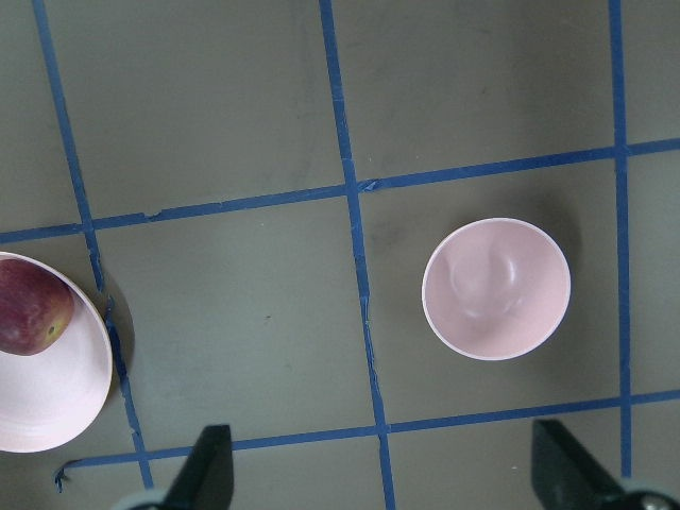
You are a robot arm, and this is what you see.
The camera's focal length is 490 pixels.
Guess how far the spot at (21, 384) is from the lens.
Answer: Around 48 cm.
How far is the spot at (505, 335) located from the spot at (117, 74)?
Answer: Around 40 cm.
Estimate the camera's range to the spot at (117, 74).
Answer: Around 42 cm.
